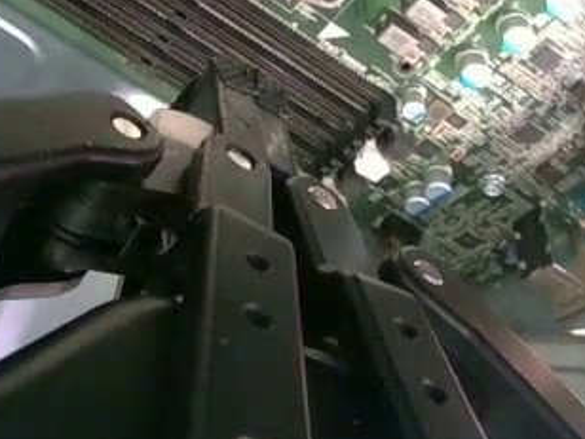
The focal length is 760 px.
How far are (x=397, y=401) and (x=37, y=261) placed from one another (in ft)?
0.169

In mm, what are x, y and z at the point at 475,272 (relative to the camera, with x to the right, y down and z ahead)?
(63, 18, 279)

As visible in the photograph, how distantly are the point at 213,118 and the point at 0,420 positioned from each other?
79 mm

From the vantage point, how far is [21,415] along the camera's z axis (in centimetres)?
6.5

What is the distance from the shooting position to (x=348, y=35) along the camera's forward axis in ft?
0.703

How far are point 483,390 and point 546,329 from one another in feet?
0.474

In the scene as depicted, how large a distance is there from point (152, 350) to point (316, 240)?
40 mm

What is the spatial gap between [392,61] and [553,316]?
94 millimetres

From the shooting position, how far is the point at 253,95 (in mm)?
147

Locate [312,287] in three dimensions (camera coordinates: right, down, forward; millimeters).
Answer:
(2, 9, 108)

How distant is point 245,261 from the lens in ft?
0.299

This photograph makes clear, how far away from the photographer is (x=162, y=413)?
7.3 centimetres

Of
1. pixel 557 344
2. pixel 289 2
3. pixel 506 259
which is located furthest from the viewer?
pixel 506 259

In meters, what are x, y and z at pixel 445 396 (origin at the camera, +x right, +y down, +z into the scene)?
(0.017, 0.019, 0.089)

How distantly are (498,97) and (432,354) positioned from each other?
14.6 cm

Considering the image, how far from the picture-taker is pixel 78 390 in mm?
70

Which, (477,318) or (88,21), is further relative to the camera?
(88,21)

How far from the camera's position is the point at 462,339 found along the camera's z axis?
112 mm

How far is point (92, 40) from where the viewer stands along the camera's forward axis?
0.221 metres

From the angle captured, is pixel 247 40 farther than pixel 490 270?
No

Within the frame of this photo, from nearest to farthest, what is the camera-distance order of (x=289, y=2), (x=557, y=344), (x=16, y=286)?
(x=16, y=286) → (x=289, y=2) → (x=557, y=344)

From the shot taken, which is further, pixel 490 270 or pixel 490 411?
pixel 490 270

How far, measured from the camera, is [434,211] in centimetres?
26.0
